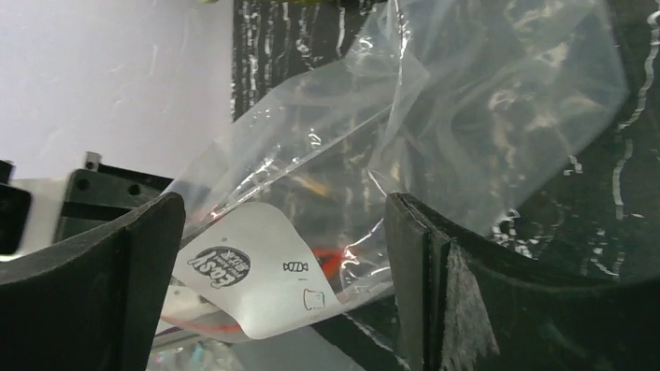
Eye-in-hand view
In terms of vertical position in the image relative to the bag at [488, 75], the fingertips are further down.
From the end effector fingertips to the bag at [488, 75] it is 10.6 in.
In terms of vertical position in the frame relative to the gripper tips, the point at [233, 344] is further down.
